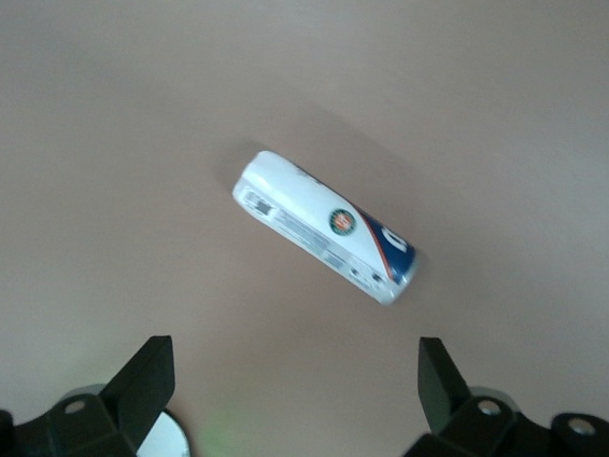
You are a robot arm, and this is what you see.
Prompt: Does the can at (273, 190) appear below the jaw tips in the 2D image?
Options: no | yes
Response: no

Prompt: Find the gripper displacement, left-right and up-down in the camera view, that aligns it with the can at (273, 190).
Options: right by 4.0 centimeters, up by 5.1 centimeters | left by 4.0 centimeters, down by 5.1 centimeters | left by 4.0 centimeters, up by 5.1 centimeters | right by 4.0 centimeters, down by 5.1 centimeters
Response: left by 4.0 centimeters, up by 5.1 centimeters

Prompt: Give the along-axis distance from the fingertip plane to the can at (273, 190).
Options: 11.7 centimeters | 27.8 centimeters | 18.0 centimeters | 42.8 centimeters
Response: 27.8 centimeters

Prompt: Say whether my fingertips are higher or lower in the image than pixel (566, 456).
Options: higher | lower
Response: higher

